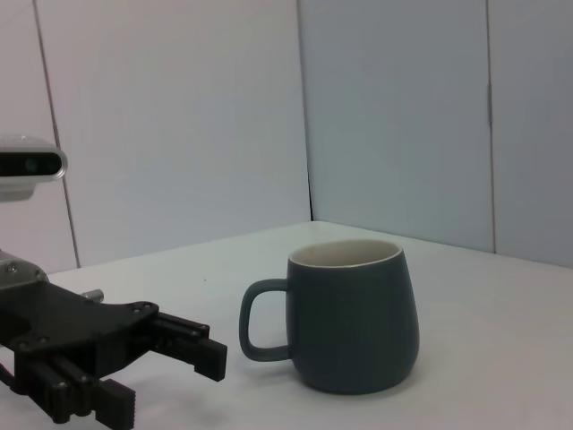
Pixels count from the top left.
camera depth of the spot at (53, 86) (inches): 29
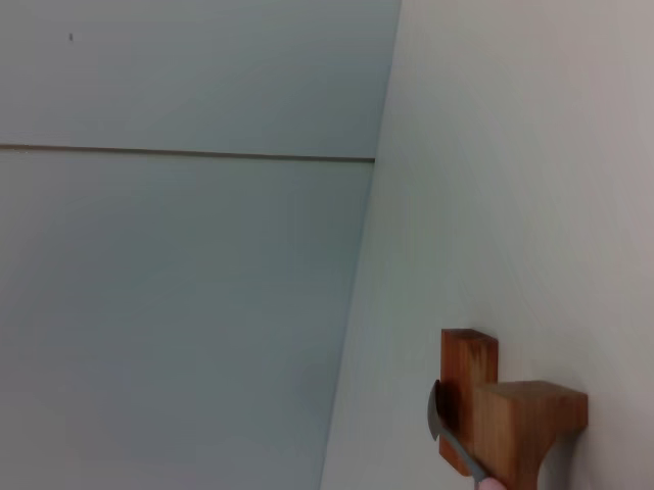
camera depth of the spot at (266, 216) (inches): 20
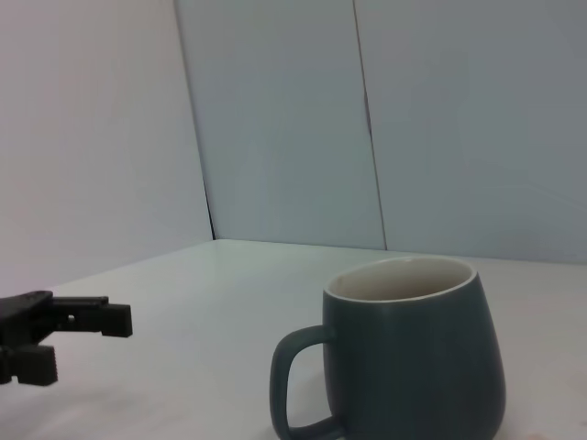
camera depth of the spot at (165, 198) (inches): 37
